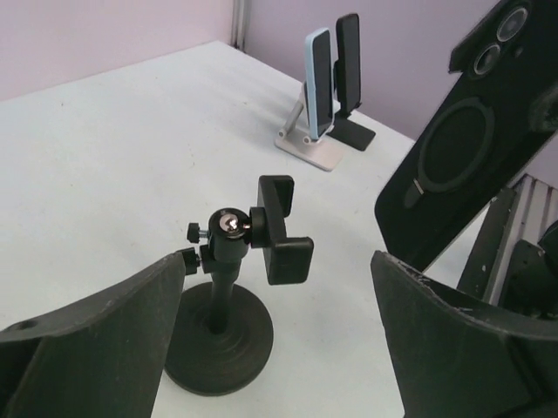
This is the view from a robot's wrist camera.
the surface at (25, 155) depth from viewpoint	46 cm
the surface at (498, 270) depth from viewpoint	47 cm
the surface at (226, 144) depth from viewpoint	56 cm
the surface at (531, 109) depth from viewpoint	14 cm
